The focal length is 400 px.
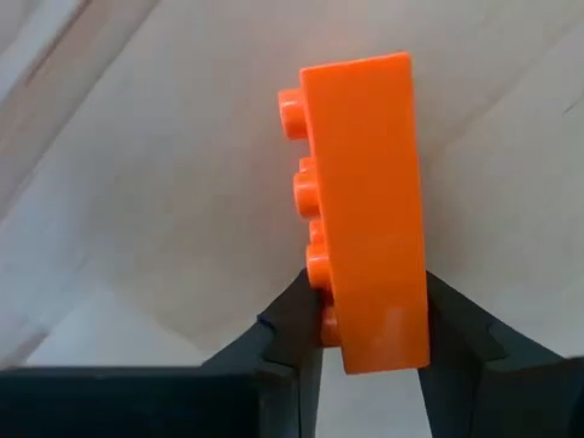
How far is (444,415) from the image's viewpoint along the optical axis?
0.07 metres

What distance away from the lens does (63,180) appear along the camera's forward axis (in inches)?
4.48

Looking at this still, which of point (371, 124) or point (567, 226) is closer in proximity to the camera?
point (371, 124)

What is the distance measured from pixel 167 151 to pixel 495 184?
3.84 inches

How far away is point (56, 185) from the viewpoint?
0.11m

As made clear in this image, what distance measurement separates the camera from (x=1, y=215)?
0.12 metres

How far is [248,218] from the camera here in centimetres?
11.8

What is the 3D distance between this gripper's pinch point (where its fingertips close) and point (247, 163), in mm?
49

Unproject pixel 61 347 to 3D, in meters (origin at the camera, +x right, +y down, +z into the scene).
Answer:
(-0.071, 0.040, 0.129)

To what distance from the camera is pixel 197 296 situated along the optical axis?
125mm

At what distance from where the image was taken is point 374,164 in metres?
0.07

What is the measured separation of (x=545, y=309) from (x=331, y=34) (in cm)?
11.6

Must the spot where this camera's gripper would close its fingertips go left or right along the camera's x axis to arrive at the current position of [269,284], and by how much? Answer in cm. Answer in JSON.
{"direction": "left", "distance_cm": 2.8}

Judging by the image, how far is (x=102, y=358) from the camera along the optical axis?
0.13 meters

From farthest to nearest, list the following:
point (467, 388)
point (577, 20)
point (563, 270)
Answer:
point (563, 270), point (577, 20), point (467, 388)

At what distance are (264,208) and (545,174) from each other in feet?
0.29

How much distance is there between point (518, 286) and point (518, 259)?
10 mm

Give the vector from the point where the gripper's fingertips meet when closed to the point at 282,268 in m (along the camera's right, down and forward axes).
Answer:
(-0.024, -0.005, 0.015)

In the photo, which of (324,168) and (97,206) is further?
(97,206)

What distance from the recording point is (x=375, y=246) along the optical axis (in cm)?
7.7

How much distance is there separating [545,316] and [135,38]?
0.15 m

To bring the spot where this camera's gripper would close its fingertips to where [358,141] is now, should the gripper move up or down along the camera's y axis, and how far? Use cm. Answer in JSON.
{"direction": "up", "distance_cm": 3.4}

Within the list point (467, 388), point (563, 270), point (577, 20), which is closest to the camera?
point (467, 388)

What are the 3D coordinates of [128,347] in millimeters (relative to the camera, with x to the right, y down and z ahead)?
(-51, 41, 129)

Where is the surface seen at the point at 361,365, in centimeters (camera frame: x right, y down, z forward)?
(1.5, 3.2, 8.4)

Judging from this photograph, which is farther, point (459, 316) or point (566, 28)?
point (566, 28)
